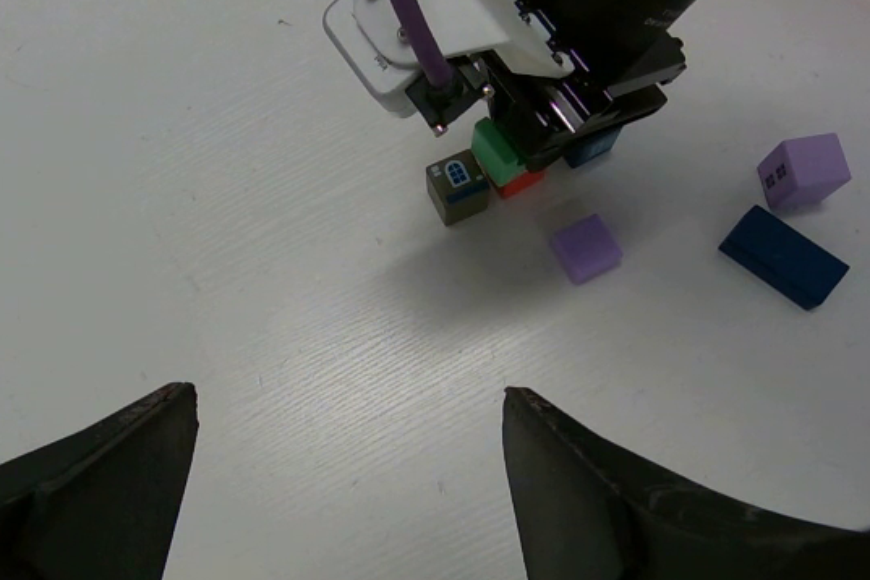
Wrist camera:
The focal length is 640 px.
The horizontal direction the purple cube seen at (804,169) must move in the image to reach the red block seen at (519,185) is left.
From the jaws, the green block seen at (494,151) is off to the right as seen in the photo.
